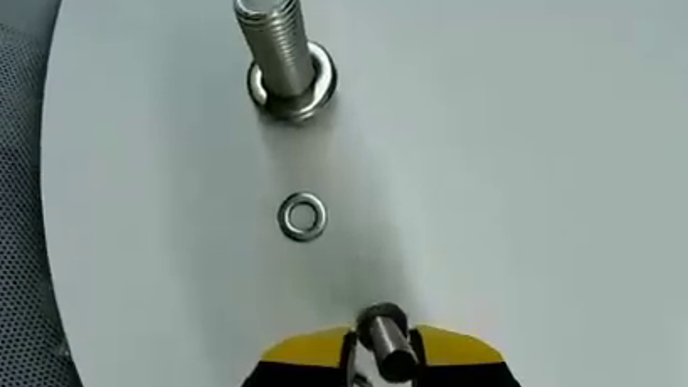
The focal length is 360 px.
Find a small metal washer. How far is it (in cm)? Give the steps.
Position in the image: (300, 199)
Edge pixels: (278, 217), (327, 217)
Span in pixels = 327 − 278 = 49 px
Real span ≈ 2.0 cm
Depth = focal length × real span ÷ span in pixels = 360 × 2.0 ÷ 49 = 14.7 cm
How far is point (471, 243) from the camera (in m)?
0.144
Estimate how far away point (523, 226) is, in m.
0.146
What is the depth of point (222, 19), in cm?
16.9
